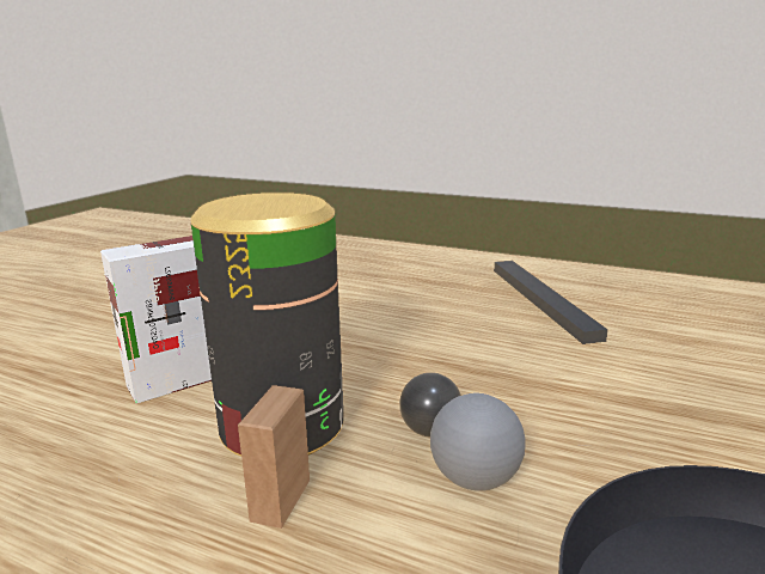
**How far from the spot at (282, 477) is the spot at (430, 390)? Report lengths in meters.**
0.086

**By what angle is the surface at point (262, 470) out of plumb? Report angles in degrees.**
0

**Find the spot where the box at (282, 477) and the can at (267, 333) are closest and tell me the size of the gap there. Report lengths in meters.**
0.007

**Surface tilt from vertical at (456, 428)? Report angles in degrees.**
42

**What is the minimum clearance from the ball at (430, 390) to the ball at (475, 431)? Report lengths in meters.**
0.005

